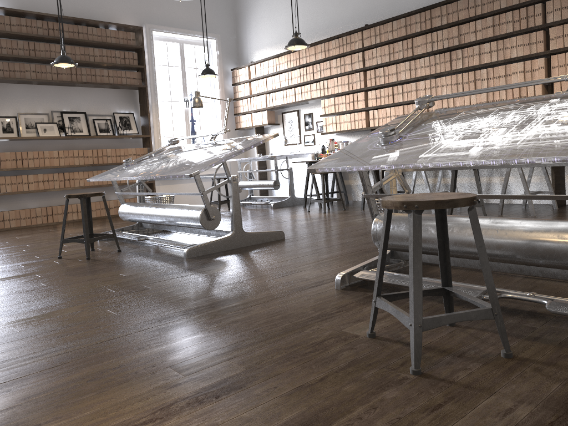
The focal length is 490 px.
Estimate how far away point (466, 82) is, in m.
5.70
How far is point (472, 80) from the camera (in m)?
5.64
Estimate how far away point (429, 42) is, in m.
6.00
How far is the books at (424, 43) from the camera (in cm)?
609.2
